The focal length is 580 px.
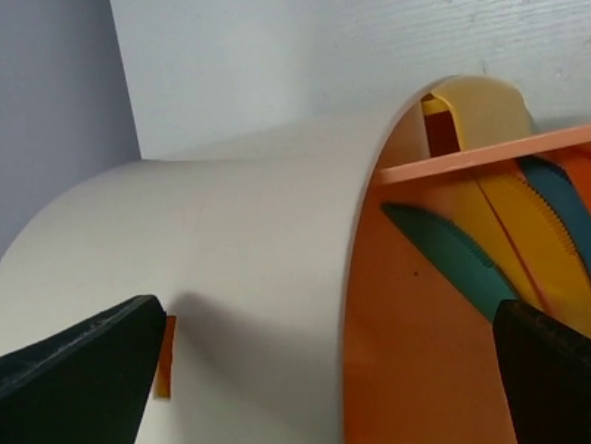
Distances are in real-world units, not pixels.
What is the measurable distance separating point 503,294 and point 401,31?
231 millimetres

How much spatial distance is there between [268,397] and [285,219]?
0.041 metres

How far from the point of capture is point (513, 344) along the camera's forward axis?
5.17 inches

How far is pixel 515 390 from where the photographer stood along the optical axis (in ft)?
0.426

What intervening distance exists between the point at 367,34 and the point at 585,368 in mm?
298

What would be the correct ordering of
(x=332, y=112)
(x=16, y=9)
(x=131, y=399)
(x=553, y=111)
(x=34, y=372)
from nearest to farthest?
1. (x=34, y=372)
2. (x=131, y=399)
3. (x=553, y=111)
4. (x=332, y=112)
5. (x=16, y=9)

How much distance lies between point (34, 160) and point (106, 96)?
8.0cm

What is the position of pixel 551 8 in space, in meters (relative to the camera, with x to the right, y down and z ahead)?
(0.135, -0.113, 0.294)

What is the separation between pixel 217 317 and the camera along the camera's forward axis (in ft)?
0.451

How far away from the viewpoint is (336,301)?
0.119m

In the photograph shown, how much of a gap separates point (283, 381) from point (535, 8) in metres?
0.264

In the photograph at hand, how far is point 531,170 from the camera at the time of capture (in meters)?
0.144

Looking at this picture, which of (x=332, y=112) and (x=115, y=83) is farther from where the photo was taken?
(x=115, y=83)

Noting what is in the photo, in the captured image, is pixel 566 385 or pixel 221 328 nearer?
pixel 566 385

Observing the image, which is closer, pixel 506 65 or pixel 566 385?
pixel 566 385

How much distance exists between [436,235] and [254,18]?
0.933 feet

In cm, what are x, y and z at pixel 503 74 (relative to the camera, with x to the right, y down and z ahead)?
(11.6, -8.3, 31.6)

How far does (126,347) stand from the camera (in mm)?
128

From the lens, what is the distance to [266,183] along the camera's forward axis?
151 millimetres

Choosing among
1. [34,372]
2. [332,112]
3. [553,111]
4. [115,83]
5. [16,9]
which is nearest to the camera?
[34,372]

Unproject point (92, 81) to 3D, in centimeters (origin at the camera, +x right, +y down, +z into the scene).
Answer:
(-16.7, -11.5, 49.5)

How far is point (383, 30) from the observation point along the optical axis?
34.9 cm

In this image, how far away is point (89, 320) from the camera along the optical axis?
0.412ft
